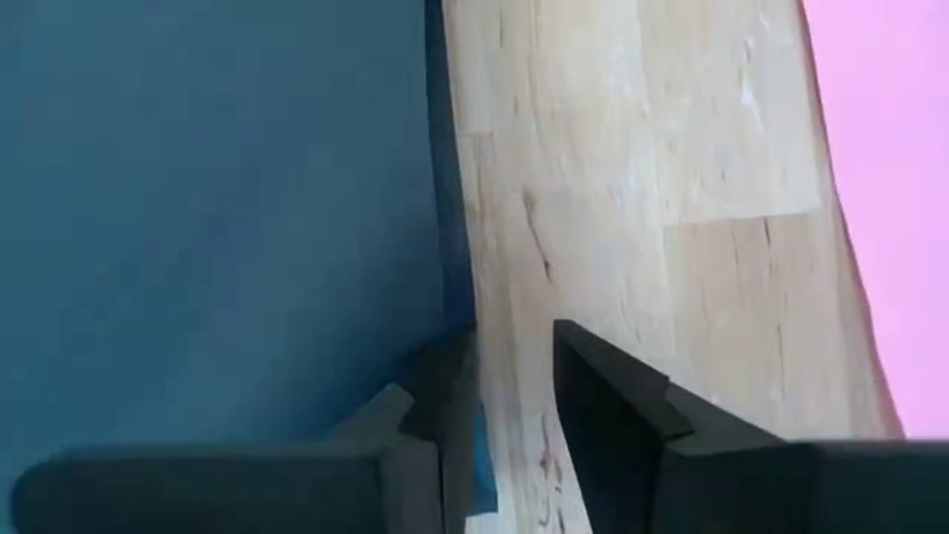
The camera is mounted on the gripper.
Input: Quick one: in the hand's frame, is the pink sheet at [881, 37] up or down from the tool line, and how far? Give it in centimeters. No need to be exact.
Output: 7cm up
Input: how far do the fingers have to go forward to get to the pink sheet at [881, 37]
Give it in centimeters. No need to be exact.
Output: 4cm
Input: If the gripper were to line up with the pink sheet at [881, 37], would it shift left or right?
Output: right
